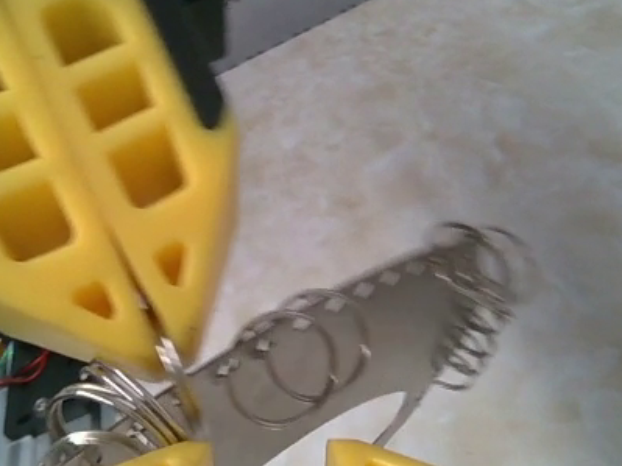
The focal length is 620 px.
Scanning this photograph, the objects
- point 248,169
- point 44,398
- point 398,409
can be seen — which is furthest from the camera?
point 248,169

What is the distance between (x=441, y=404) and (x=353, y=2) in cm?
52.4

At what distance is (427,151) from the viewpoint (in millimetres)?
450

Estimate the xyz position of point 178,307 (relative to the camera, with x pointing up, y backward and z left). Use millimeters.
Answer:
(-11, -90, 20)

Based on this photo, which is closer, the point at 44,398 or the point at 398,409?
the point at 398,409

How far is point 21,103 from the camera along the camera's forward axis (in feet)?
0.279

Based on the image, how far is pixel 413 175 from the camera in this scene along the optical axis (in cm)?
43.8

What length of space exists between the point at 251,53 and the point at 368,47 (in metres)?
0.182

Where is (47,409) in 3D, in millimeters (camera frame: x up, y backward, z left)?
(-116, -391, 174)

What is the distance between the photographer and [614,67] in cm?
44.4

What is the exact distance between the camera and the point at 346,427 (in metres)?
0.324

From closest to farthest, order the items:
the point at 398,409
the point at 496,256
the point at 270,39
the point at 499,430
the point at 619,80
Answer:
the point at 499,430 → the point at 398,409 → the point at 496,256 → the point at 619,80 → the point at 270,39

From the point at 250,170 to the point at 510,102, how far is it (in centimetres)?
20.6

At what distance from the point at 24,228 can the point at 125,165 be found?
1.8cm

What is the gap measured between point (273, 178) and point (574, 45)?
24.8 centimetres

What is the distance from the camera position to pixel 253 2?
2.204 feet

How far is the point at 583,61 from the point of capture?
1.507 feet

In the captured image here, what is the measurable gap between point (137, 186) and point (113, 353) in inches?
1.05

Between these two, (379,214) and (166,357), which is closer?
(166,357)

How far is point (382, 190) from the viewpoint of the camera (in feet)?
1.436

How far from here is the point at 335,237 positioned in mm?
422

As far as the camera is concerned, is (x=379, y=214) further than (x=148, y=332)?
Yes

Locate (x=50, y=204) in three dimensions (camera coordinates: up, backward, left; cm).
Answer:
(0.4, -8.9, 3.9)
